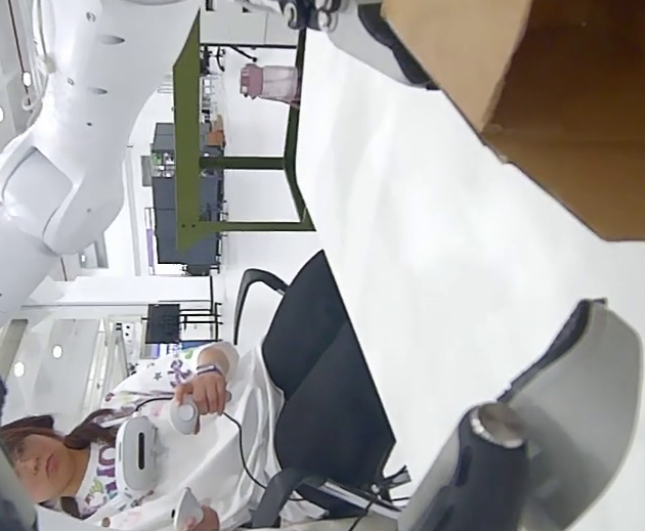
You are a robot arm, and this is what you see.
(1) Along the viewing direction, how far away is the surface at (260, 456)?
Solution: The depth is 915 mm.
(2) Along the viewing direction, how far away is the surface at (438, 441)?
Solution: The depth is 325 mm.
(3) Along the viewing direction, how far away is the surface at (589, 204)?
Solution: The depth is 105 mm.
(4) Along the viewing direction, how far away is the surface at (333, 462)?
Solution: The depth is 811 mm.
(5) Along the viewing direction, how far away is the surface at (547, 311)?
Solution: The depth is 221 mm.
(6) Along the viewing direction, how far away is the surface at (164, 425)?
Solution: The depth is 948 mm.
